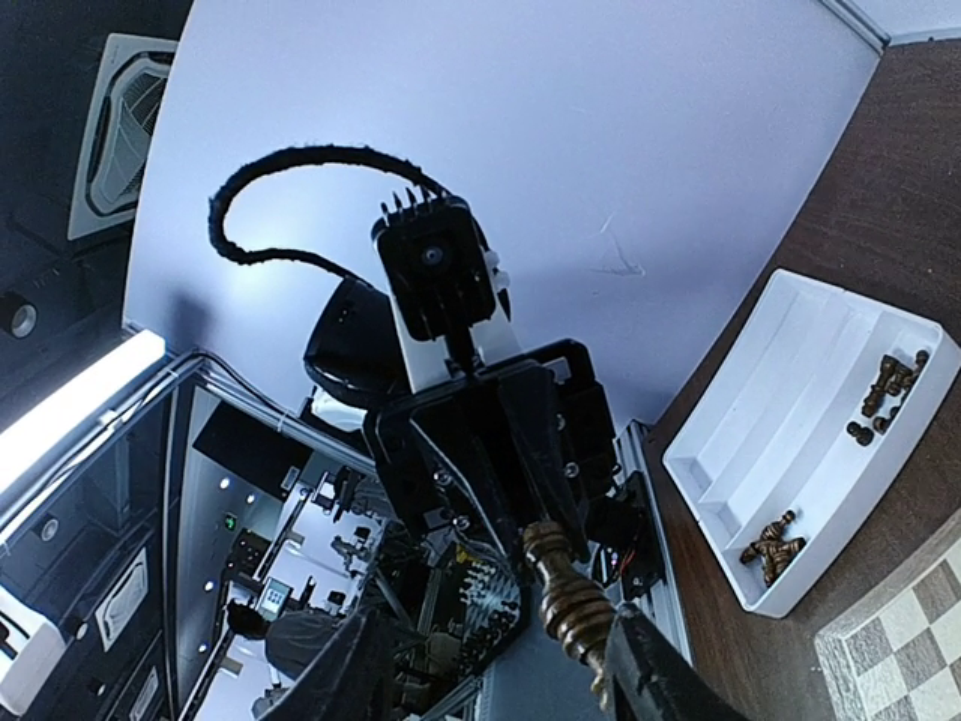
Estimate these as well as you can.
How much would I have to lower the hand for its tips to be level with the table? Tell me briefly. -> To bring its tips level with the table, the hand must descend 0.322 m.
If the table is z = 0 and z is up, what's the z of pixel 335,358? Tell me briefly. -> Pixel 335,358 is 0.397 m above the table.
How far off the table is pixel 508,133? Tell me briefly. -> Pixel 508,133 is 0.382 m above the table.
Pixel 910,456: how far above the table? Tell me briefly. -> Relative to the table, the height of pixel 910,456 is 0.000 m.
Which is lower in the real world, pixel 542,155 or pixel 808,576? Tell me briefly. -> Of pixel 542,155 and pixel 808,576, pixel 808,576 is lower.
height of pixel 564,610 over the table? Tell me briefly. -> Relative to the table, the height of pixel 564,610 is 0.305 m.
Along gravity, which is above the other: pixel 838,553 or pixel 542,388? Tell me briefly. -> Of pixel 838,553 and pixel 542,388, pixel 542,388 is higher.
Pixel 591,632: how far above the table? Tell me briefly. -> Measured up from the table, pixel 591,632 is at 0.301 m.
